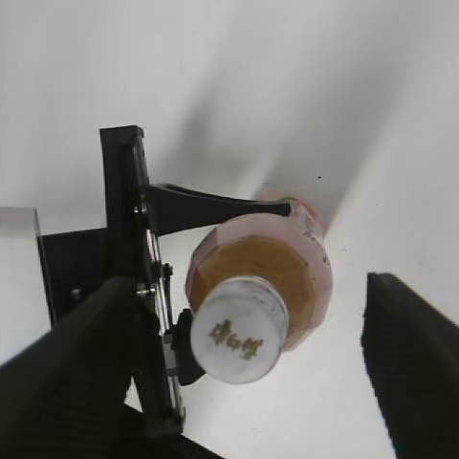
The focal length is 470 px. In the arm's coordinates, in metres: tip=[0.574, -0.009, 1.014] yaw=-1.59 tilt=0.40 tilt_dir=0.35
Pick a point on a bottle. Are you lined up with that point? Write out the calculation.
Bottle: at (268, 263)
Where the gripper would land: (257, 296)
Offset right in the image ≈ 0.000 m
Offset up in the image ≈ 0.004 m
Image right, in the arm's axes = (cos(yaw), sin(yaw)) = (cos(-1.59), sin(-1.59)) = (-0.019, -1.000)
Image up, in the arm's axes = (-sin(yaw), cos(yaw)) = (1.000, -0.019)
Move = offset right × image right + offset up × image up = 0.000 × (-0.019, -1.000) + 0.004 × (1.000, -0.019) = (0.004, 0.000) m
Target = tip + move = (0.574, -0.009) + (0.004, 0.000) = (0.578, -0.009) m
Length of the move = √(0.004² + 0.000²) = 0.004 m
Lined up (within 0.02 m)? 0.004 < 0.02, so yes
